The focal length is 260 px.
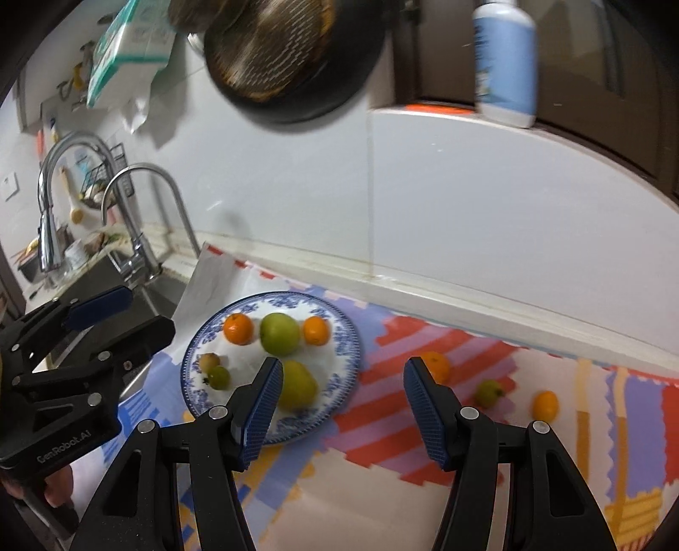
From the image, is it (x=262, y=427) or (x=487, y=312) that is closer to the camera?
(x=262, y=427)

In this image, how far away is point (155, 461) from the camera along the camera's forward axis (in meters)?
0.046

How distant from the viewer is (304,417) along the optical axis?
221 millimetres

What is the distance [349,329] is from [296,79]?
26.8cm

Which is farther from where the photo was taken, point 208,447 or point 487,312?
point 487,312

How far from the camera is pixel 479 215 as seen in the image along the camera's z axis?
0.218 meters

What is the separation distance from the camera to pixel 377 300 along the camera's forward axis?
0.325 metres

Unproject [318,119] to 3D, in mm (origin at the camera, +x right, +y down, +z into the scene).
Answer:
(-25, -175, 225)

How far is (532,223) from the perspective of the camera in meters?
0.194

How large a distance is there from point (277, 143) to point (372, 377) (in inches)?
11.11

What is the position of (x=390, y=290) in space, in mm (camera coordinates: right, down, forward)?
(57, -1, 309)

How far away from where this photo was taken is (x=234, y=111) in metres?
0.252

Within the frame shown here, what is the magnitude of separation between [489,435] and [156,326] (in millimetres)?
144

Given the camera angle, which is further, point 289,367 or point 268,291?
point 268,291

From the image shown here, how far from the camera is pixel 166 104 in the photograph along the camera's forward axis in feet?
0.909

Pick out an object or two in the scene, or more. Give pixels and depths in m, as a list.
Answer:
- blue-patterned white plate (343,334): 0.296 m
- yellow-green pear (299,385): 0.217 m
- green apple (279,333): 0.265 m
- small orange fruit (545,405): 0.183 m
- small green fruit (487,391): 0.211 m

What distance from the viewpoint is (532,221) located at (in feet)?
0.633

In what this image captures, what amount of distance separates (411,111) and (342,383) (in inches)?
10.46
